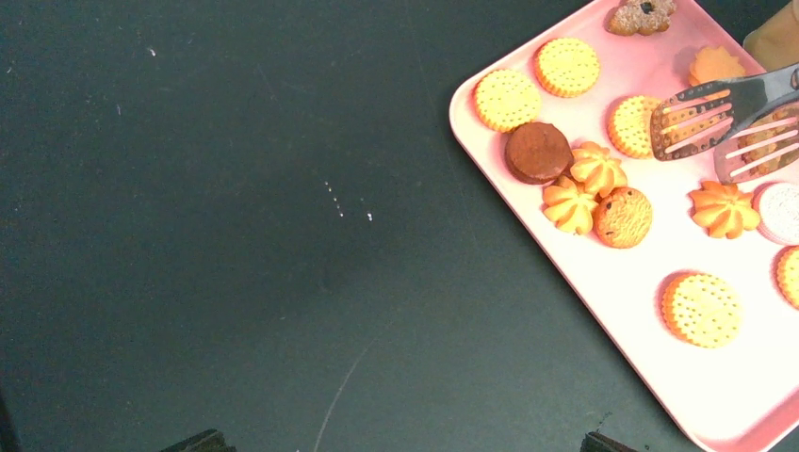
Question: What displacement of the brown cookie @ 539,157, in camera-frame left/right, up/down and forward/back, would make it coincide with the pink tray @ 725,390?
(A) right: 11.5cm, up: 15.4cm, back: 1.9cm (B) left: 11.5cm, up: 15.4cm, back: 1.9cm (C) left: 11.5cm, down: 15.4cm, back: 1.9cm (D) right: 11.5cm, down: 15.4cm, back: 1.9cm
Answer: D

Question: Is the 10cm opening of the gripper wide enough for the brown cookie?
(A) No (B) Yes
Answer: B

